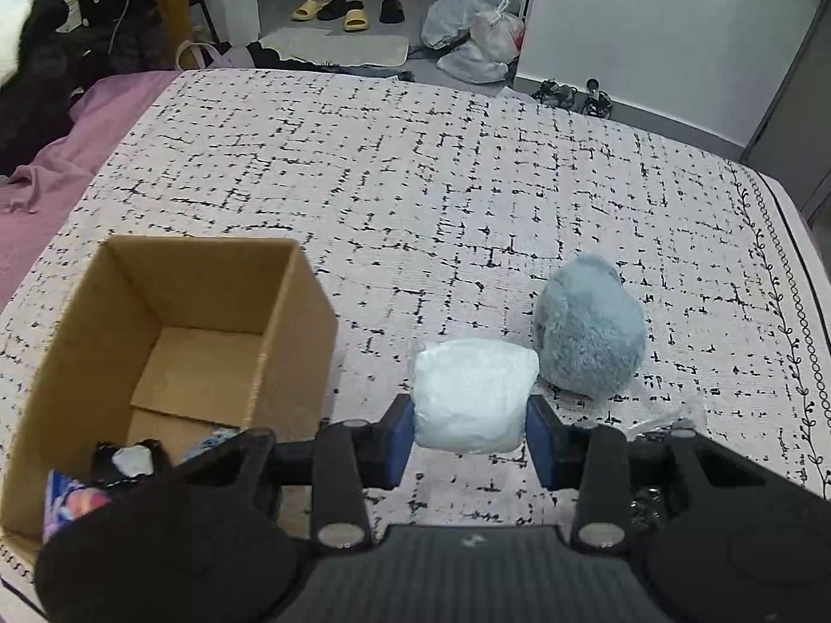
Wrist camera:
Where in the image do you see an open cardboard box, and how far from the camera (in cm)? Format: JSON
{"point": [150, 372], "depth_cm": 25.1}
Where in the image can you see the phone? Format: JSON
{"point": null}
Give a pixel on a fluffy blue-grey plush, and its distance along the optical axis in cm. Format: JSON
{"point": [589, 322], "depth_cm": 25.9}
